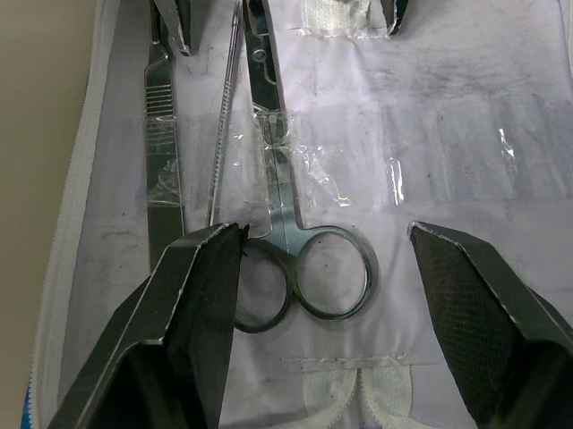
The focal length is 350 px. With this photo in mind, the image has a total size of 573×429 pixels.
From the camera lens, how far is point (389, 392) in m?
0.095

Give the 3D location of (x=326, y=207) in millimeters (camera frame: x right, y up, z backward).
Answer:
(12, 1, -108)

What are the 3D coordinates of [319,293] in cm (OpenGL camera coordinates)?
(1.0, -2.4, -10.2)

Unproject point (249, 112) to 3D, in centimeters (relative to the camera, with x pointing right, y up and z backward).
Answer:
(-1.2, 3.4, -11.7)

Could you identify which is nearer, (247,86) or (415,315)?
(415,315)

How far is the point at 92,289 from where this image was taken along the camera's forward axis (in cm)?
10.3

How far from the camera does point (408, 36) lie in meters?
0.125

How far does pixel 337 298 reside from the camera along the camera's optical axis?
10.1cm

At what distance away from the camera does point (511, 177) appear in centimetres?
10.9

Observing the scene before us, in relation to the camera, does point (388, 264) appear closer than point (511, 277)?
No

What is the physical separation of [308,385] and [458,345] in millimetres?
41

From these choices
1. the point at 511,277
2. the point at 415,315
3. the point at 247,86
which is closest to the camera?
the point at 511,277

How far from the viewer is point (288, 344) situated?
9.9 cm

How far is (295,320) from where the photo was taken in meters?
0.100

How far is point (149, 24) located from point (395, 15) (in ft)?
0.296

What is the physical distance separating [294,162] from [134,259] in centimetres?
5.7

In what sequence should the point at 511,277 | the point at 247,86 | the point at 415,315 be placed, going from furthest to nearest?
the point at 247,86 → the point at 415,315 → the point at 511,277

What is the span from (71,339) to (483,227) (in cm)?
12.7

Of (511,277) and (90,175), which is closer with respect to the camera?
(511,277)

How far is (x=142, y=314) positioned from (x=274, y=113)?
0.078m

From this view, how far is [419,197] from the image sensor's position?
0.108m

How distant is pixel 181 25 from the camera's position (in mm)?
121
